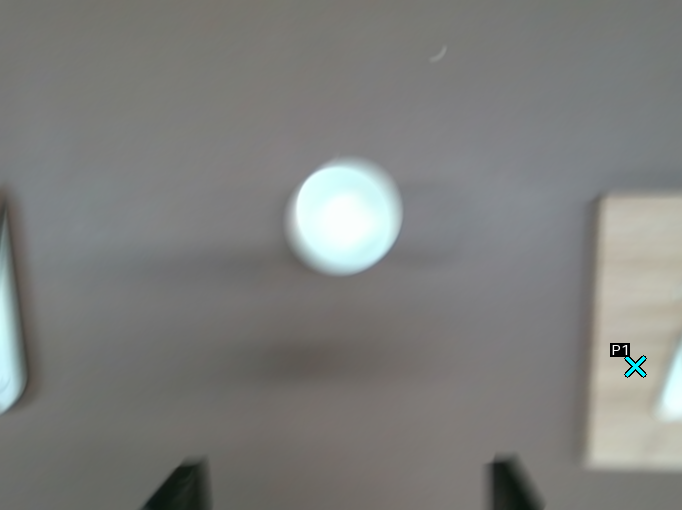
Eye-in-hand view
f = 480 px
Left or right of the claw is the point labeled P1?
Looks like right.
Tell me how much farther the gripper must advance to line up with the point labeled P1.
It's 0.241 m.
